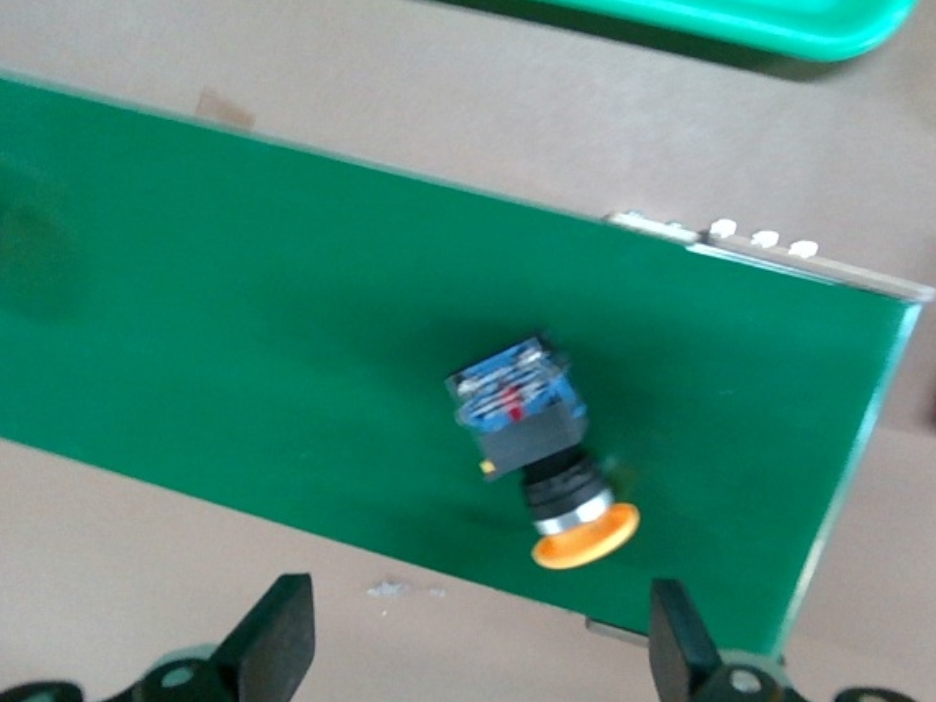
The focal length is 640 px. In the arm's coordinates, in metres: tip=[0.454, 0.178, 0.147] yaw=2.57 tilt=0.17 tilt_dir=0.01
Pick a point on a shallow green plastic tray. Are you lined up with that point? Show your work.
Shallow green plastic tray: at (825, 17)
Where the gripper would land: (522, 499)
Gap right in the image ≈ 0.111 m
Gap up in the image ≈ 0.176 m
Image right, in the arm's axes = (cos(yaw), sin(yaw)) = (cos(2.57), sin(2.57)) = (-0.841, 0.541)
Image up, in the arm's axes = (-sin(yaw), cos(yaw)) = (-0.541, -0.841)
Move = gap right × image right + gap up × image up = 0.111 × (-0.841, 0.541) + 0.176 × (-0.541, -0.841) = (-0.189, -0.088) m
Target = tip + move = (0.454, 0.178) + (-0.189, -0.088) = (0.265, 0.090) m
Length of the move = √((-0.189)² + (-0.088)²) = 0.208 m
Lined up (within 0.02 m)? 0.208 ≥ 0.02, so no
